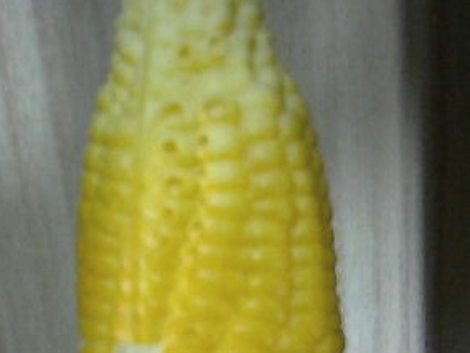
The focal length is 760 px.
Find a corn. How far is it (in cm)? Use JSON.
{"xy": [216, 314], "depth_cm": 11.6}
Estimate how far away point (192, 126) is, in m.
0.112
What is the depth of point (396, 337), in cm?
20.0
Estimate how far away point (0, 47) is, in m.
0.166
